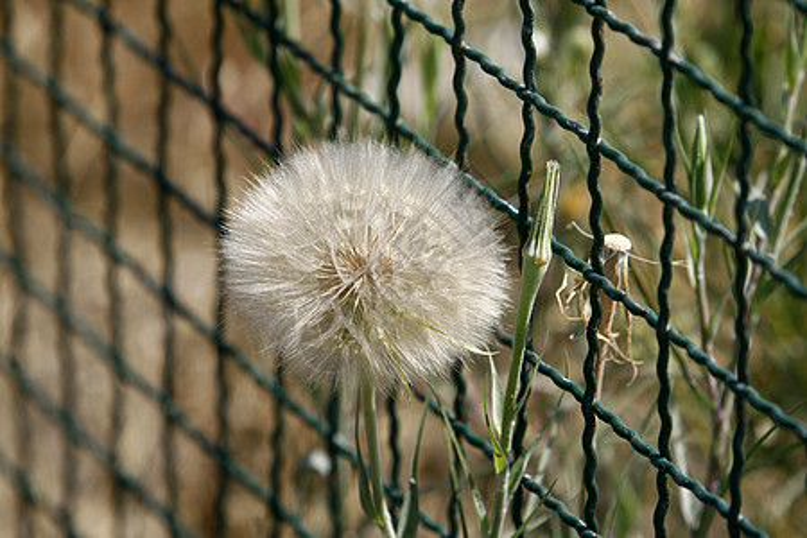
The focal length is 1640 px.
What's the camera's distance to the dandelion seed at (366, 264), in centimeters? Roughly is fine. roughly 33 cm
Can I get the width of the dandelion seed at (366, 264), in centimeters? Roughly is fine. roughly 6 cm
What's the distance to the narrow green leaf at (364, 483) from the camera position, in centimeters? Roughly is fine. roughly 35 cm
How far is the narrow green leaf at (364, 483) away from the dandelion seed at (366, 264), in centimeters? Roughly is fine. roughly 5 cm
